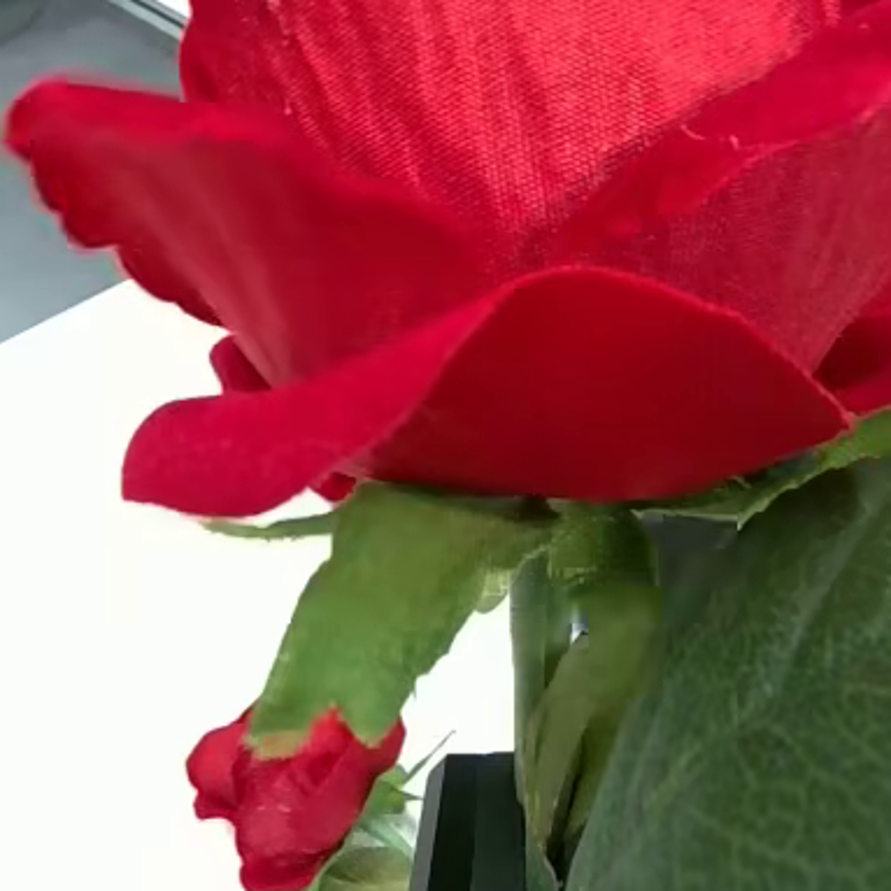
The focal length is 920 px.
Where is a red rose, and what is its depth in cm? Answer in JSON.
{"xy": [284, 824], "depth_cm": 32.5}
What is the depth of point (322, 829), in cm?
32.9
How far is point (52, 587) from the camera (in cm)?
41.2
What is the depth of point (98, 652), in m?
0.396
